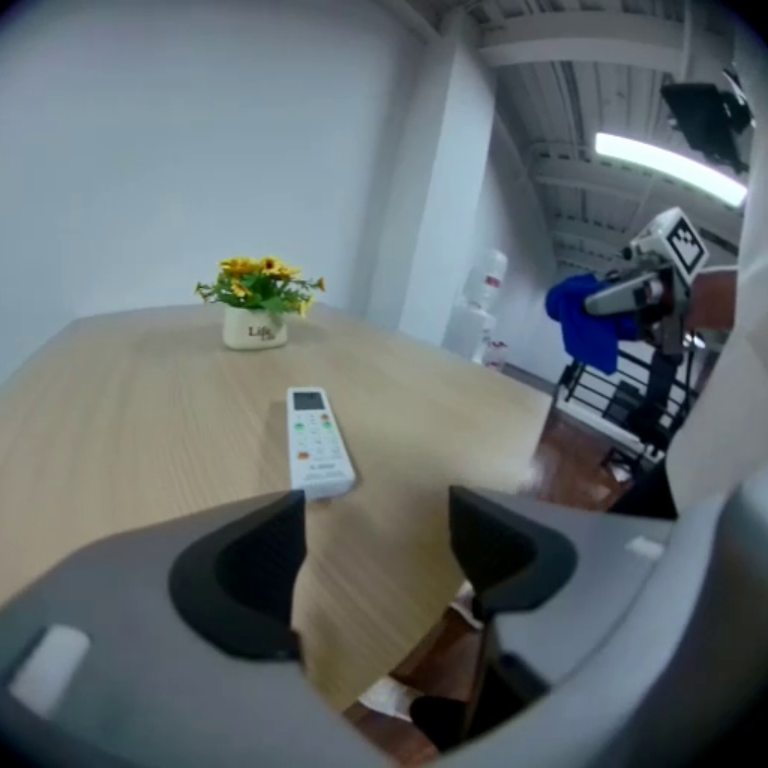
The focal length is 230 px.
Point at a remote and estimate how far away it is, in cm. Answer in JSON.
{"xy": [318, 443], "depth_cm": 17.5}
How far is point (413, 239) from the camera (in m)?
0.912
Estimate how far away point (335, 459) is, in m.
0.162
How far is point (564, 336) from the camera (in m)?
0.192
